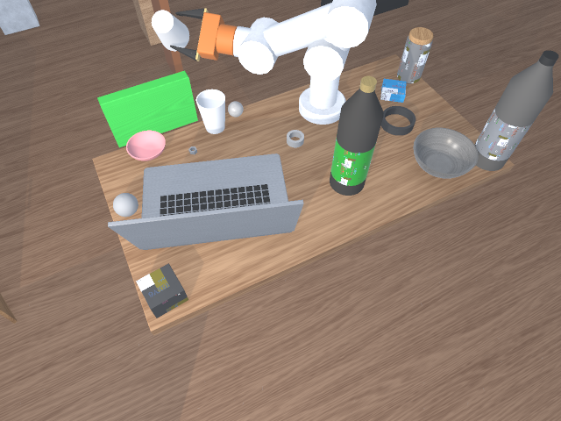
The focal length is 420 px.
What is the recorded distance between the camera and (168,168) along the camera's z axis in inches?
42.36

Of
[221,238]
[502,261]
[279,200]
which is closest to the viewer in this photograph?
[221,238]

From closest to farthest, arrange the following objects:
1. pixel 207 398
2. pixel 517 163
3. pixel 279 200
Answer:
pixel 279 200
pixel 207 398
pixel 517 163

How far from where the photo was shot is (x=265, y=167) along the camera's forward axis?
3.546 feet

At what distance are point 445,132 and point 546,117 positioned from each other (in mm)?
1796

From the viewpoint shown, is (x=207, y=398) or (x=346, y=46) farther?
(x=207, y=398)

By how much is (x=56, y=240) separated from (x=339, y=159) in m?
1.610

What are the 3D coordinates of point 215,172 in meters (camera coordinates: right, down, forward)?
(-0.166, -0.097, 1.070)

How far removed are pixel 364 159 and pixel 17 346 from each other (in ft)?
5.349

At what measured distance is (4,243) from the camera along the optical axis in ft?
6.521

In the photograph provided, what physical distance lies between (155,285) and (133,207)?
0.222m

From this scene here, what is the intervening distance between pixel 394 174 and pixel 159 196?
591 mm

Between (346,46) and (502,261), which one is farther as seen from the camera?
(502,261)

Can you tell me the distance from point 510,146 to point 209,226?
734 mm

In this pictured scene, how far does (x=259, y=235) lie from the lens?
97.4 cm

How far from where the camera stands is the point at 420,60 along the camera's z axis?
1.209 metres

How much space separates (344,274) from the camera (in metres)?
1.912

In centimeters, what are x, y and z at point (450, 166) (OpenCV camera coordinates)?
(43.5, -11.4, 109.6)

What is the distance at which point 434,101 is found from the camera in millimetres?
1239

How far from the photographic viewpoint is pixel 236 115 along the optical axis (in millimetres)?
1177

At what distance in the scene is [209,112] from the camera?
1.084 m

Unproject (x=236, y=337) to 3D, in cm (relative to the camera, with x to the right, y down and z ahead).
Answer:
(-18.4, 52.4, 174.7)

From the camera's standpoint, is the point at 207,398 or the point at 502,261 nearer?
the point at 207,398
